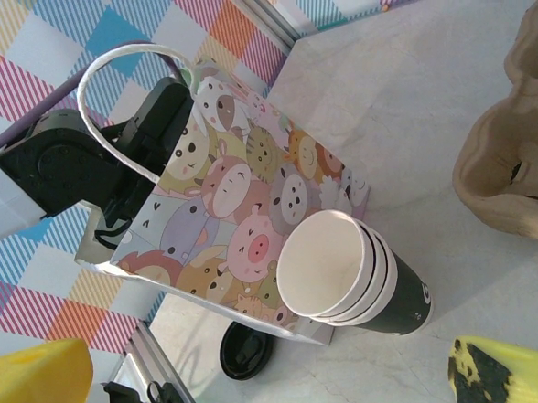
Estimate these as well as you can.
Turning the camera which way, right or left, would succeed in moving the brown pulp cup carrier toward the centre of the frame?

right

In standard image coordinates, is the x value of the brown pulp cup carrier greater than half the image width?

yes

